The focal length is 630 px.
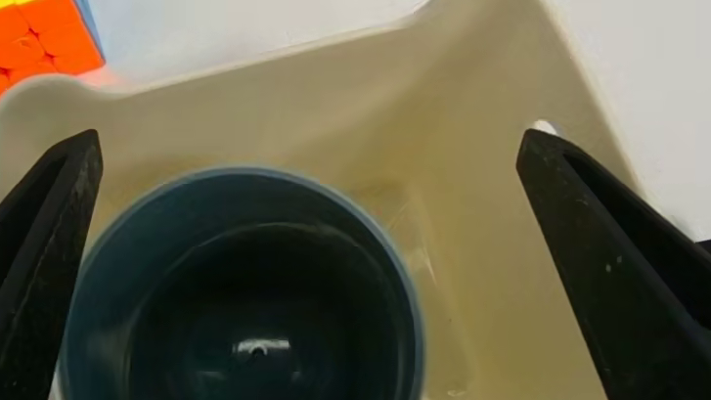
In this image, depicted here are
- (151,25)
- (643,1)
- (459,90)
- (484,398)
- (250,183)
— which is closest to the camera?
(250,183)

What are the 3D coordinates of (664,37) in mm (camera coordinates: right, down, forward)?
(130, -70, 288)

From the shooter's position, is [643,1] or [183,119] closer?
[183,119]

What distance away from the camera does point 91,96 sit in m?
0.125

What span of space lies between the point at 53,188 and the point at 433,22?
0.306 ft

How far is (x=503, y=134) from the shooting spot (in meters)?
0.172

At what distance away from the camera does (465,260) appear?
22.4 centimetres

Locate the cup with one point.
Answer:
(242, 336)

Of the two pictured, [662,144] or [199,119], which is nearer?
[199,119]

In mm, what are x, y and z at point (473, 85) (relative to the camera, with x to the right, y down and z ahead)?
(31, -31, 172)

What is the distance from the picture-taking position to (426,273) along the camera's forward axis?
0.785 ft

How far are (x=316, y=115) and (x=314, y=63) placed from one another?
0.085ft

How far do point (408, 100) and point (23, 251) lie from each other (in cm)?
12.1

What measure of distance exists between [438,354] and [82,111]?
0.156 metres

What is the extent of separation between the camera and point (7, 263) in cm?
8.3

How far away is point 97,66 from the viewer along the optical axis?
0.250m

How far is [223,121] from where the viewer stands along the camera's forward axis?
0.154 meters

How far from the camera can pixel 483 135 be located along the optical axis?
7.17 inches
